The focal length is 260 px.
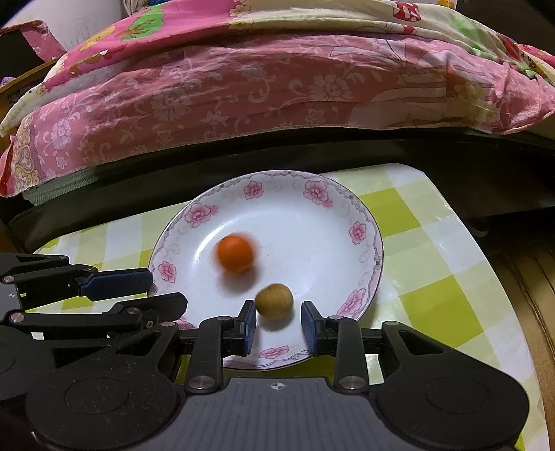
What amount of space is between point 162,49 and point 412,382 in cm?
34.6

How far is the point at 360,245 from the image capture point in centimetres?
19.0

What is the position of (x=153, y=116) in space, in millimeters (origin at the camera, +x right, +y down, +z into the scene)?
(-134, -137, 227)

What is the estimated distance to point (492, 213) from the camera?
0.358m

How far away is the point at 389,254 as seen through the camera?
0.678 feet

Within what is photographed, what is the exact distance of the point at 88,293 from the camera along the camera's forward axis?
126 mm

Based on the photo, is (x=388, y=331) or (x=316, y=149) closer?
(x=388, y=331)

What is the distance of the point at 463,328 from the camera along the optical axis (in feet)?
0.494

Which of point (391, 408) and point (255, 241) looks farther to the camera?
point (255, 241)

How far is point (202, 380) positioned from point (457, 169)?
0.383m

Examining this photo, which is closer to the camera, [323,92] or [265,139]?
[323,92]

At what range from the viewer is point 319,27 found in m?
0.207

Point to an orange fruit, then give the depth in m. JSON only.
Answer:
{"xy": [236, 254], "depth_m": 0.194}

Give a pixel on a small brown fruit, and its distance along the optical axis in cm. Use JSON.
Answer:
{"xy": [274, 300], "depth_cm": 14.3}

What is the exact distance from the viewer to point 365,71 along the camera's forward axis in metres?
0.210

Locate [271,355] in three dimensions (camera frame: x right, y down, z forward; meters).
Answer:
(-0.005, 0.061, 0.134)

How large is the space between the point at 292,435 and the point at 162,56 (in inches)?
13.10

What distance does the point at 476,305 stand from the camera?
6.23 inches

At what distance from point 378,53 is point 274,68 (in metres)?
0.114
